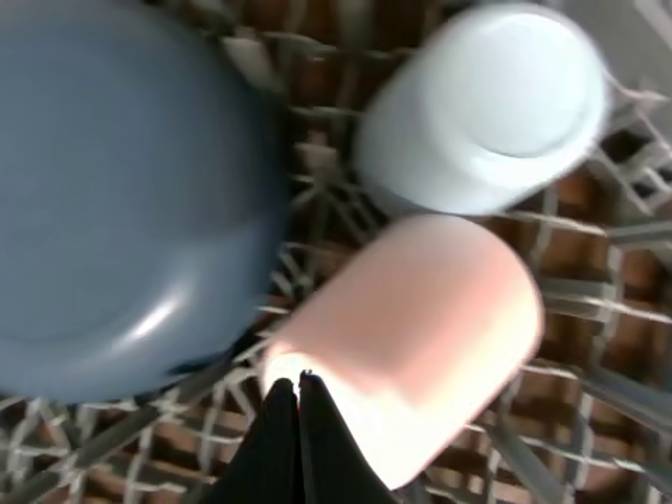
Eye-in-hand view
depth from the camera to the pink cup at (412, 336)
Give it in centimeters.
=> 14.8 centimeters
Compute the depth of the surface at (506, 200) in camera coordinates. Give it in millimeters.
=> 170 millimeters
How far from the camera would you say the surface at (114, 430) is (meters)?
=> 0.214 meters
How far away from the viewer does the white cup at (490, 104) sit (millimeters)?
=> 146 millimeters
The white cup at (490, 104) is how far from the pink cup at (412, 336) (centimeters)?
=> 7.6 centimeters
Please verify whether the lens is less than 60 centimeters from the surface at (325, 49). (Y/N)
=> Y
